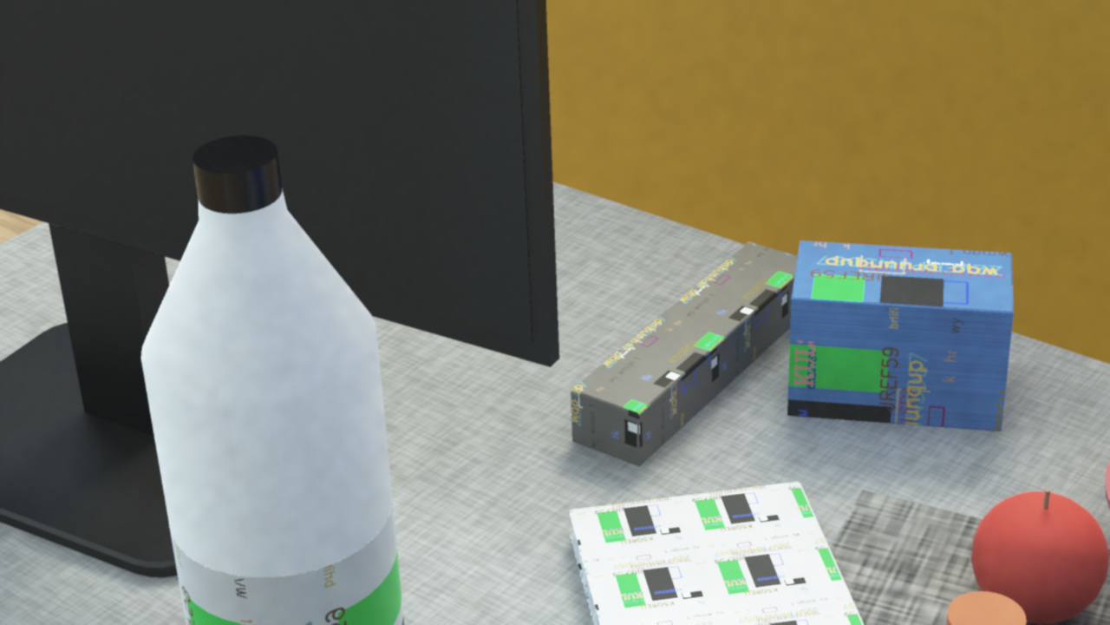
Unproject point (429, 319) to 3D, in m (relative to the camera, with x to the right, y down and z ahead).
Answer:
(-0.058, 0.003, 0.917)

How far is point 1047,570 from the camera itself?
0.904 metres

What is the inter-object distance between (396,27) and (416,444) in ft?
1.015

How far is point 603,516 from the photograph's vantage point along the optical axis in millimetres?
995

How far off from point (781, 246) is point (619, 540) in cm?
64.8

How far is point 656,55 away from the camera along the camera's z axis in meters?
1.580

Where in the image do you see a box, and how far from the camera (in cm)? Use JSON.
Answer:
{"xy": [900, 335], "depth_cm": 105.4}

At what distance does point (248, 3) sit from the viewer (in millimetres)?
879

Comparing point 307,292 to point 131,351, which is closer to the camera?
point 307,292

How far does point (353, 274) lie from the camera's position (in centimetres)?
92.8

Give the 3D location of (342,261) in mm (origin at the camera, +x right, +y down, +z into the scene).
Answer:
(-100, -24, 927)

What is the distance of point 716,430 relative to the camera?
42.71 inches

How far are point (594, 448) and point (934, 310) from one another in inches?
7.74

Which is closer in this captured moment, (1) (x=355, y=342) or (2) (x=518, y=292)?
(1) (x=355, y=342)

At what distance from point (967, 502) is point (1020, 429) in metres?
0.076

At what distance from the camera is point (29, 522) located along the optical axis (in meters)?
1.020

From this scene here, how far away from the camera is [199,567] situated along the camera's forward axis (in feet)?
2.471

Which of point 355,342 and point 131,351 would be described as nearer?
point 355,342
